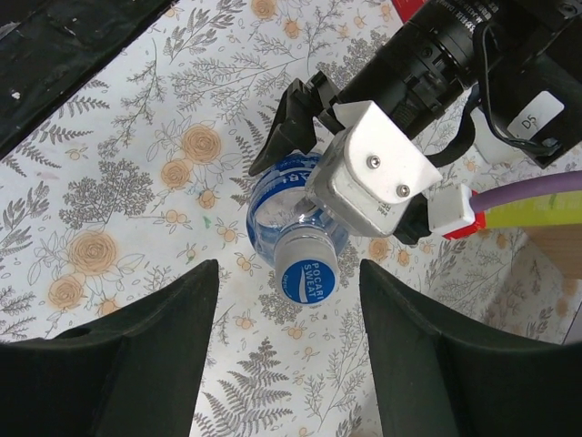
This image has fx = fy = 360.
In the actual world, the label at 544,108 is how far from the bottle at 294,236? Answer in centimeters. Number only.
13.8
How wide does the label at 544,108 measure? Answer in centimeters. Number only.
1.3
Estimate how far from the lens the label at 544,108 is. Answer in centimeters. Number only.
17.4
